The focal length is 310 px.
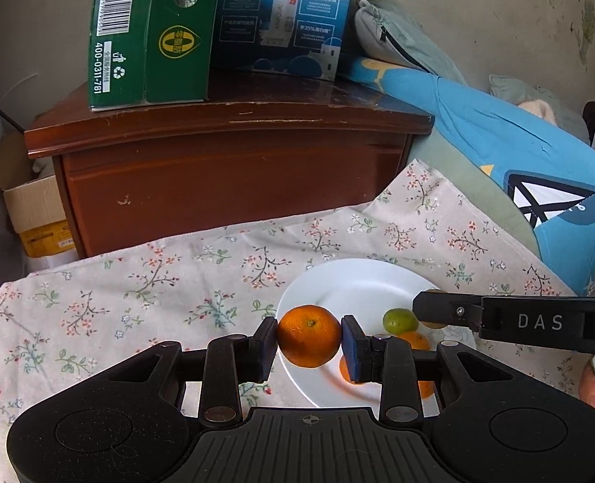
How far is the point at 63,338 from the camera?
0.736ft

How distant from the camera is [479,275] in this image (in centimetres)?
35.1

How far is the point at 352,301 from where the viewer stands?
0.314 m

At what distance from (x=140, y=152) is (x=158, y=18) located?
130 millimetres

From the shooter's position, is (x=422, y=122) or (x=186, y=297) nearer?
(x=186, y=297)

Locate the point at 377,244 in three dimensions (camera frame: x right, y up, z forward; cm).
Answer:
(10.5, -0.4, 40.2)

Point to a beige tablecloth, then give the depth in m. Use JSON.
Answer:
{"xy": [145, 278], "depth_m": 0.302}

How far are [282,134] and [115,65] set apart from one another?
19.1cm

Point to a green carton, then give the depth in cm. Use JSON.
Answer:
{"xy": [149, 36], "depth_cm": 19.9}

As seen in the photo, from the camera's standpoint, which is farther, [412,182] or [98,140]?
[412,182]

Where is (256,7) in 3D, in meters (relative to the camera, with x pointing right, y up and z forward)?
(-0.075, 0.399, 0.415)

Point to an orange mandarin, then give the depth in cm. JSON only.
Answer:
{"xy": [309, 336], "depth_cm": 13.6}

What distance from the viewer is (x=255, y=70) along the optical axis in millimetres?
488

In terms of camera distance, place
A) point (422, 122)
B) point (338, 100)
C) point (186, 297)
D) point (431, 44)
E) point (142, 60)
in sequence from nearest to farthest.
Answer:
point (142, 60)
point (186, 297)
point (338, 100)
point (422, 122)
point (431, 44)

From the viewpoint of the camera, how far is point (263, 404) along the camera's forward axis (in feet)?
0.718

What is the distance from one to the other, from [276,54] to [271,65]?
0.071 feet

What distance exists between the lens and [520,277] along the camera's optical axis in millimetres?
297

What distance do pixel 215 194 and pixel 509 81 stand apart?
107.8 centimetres

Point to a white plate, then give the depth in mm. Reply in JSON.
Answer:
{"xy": [353, 282], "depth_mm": 334}

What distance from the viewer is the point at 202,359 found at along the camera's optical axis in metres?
0.095

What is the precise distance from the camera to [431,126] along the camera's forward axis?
0.398m
